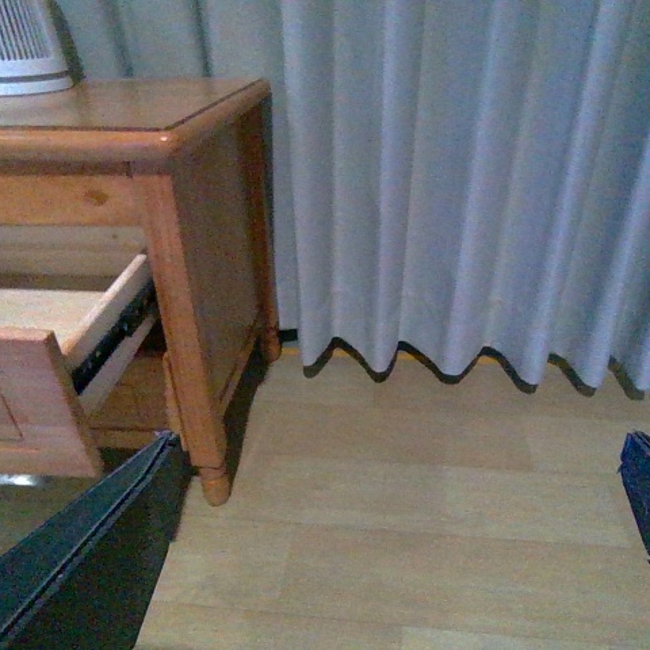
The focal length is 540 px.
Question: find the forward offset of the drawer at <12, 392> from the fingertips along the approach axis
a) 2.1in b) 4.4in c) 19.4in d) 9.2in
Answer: d

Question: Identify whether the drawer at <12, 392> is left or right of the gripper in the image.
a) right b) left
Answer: b

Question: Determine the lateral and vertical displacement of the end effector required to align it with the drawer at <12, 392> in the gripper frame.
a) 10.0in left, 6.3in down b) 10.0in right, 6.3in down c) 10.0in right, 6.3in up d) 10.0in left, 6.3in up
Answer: a

